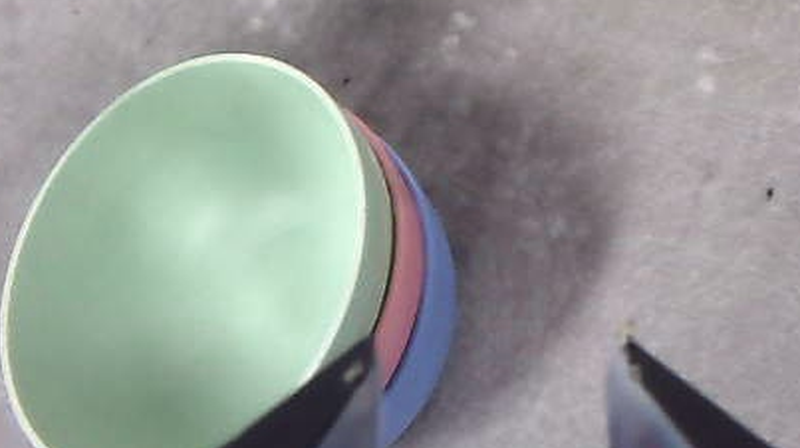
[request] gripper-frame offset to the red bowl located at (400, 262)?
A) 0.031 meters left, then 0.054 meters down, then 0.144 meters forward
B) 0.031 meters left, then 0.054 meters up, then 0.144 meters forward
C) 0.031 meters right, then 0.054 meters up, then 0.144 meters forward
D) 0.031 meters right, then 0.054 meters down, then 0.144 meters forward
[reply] A) 0.031 meters left, then 0.054 meters down, then 0.144 meters forward
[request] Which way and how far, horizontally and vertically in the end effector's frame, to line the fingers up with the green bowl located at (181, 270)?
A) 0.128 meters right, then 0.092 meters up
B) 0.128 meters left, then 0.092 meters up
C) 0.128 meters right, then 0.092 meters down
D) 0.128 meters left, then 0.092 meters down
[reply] D) 0.128 meters left, then 0.092 meters down
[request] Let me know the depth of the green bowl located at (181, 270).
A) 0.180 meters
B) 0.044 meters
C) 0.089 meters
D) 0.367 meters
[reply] D) 0.367 meters
